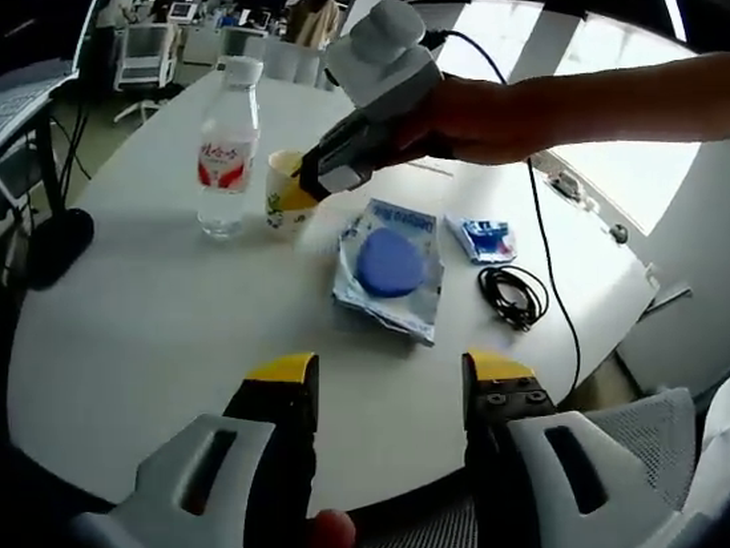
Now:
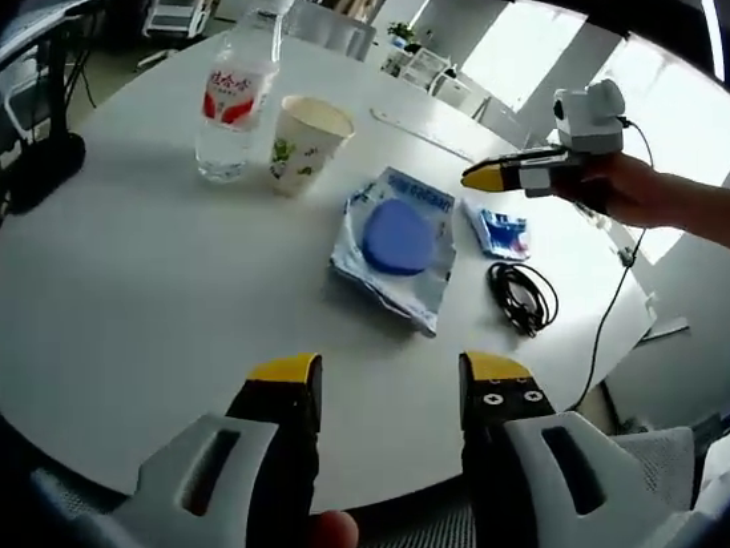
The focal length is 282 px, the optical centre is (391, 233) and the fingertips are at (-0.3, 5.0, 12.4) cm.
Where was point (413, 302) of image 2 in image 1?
[411, 318]
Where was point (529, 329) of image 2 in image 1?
[523, 324]
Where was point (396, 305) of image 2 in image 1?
[396, 323]
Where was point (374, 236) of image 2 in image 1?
[367, 265]
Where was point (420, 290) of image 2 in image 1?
[416, 307]
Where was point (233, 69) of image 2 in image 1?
[221, 141]
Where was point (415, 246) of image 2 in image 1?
[406, 267]
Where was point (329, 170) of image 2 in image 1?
[319, 213]
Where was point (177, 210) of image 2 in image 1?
[190, 270]
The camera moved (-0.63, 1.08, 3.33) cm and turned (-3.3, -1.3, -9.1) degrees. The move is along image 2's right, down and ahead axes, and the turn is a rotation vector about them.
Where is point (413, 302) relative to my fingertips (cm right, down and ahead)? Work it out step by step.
Match in image 1: (411, 318)
Lens distortion: small
With the camera's turn undone = (411, 318) rotated by (3.3, 1.3, 9.1) degrees = (405, 303)
Parallax in x = 405 - 413 = -8 px, too small to triangulate
Depth ~ 23.5 cm
Right of the camera ~ 1.9 cm
Down from the camera ~ 5.9 cm
Offset = (right, down, depth) - fingertips = (1.9, 5.9, 23.5) - (-0.3, 5.0, 12.4) = (2.2, 0.9, 11.1) cm
Would the fingertips close on that exact spot? no
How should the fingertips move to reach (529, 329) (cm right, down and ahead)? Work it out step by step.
Match in image 1: (523, 324)
Lens distortion: too large to triangulate
Depth ~ 29.0 cm
Right of the camera ~ 16.4 cm
Down from the camera ~ 11.3 cm
Offset = (right, down, depth) - fingertips = (16.4, 11.3, 29.0) - (-0.3, 5.0, 12.4) = (16.7, 6.3, 16.6) cm
Would the fingertips close on that exact spot? no
